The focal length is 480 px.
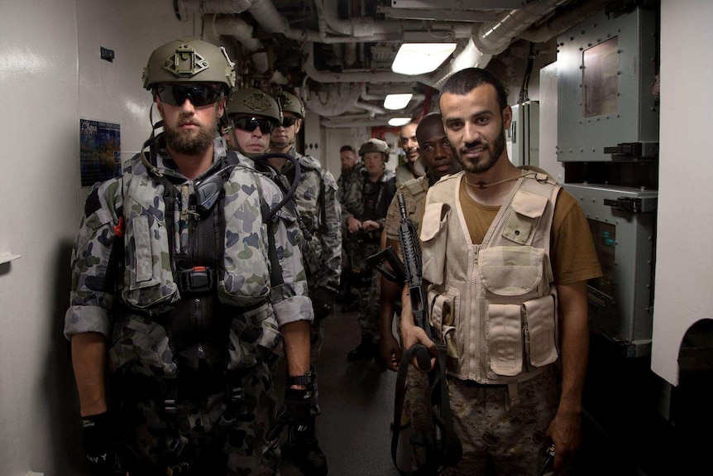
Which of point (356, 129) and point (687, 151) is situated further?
point (356, 129)

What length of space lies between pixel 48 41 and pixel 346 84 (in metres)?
5.67

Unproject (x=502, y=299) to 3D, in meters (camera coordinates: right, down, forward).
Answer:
(0.49, 0.20, 1.59)

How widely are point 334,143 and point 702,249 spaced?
10.6 metres

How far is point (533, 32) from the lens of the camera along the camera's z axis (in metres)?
3.19

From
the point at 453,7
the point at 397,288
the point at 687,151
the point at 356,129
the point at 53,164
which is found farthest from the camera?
the point at 356,129

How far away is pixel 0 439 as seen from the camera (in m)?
1.48

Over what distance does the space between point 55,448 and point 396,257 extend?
58.4 inches

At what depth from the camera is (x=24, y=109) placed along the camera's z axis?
160cm

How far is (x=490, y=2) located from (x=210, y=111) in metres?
1.77

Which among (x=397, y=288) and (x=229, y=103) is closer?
(x=397, y=288)

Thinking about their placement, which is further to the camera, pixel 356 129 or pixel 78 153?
pixel 356 129

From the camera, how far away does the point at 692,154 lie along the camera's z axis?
147cm

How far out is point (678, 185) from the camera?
1.54 meters

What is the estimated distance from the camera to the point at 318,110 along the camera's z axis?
7.69m

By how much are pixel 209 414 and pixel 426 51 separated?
11.7 feet

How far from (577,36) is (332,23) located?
250 cm

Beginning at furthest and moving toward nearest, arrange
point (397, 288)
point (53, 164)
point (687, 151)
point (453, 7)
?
point (453, 7), point (397, 288), point (53, 164), point (687, 151)

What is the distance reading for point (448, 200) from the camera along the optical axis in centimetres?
177

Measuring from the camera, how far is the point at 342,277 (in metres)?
6.32

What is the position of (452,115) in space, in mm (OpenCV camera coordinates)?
(334, -428, 1671)

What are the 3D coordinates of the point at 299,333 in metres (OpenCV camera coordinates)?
(-0.21, 0.36, 1.79)

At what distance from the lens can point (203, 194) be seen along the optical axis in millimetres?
1681
